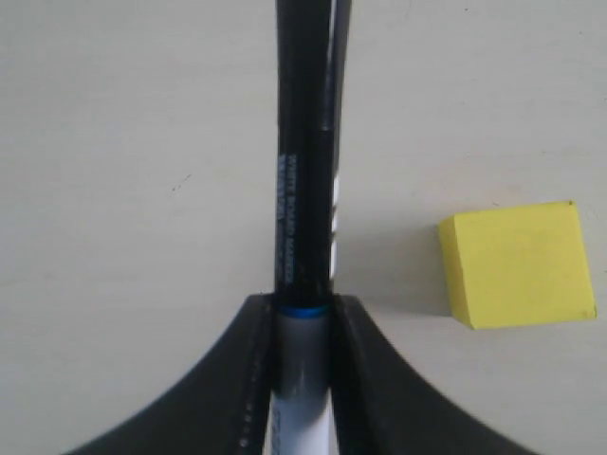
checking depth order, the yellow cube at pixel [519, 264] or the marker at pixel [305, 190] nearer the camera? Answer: The marker.
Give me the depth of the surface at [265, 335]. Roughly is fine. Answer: 9 centimeters.
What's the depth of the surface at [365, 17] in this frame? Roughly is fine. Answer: 34 centimeters.
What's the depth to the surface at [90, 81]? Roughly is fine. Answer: 37 centimeters.
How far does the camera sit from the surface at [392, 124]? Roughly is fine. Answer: 33 centimeters.
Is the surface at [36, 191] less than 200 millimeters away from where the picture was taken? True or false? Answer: False.
